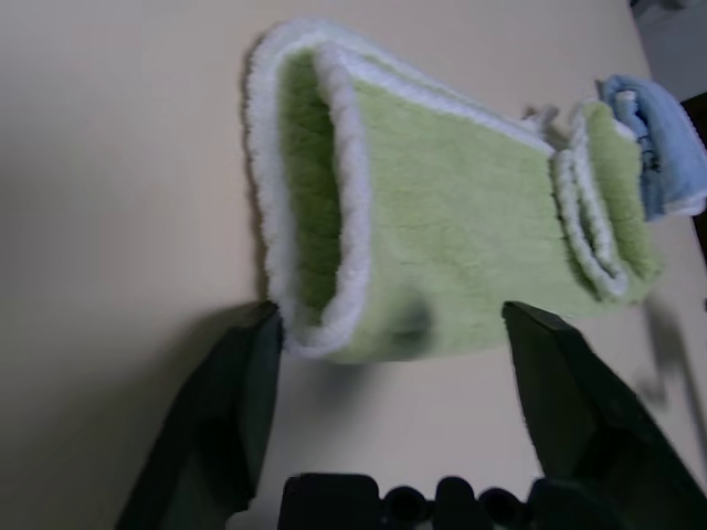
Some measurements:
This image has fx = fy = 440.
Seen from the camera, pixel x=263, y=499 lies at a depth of 0.121 m.
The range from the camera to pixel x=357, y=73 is 0.160 m.
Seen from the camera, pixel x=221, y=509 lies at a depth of 0.082 m.
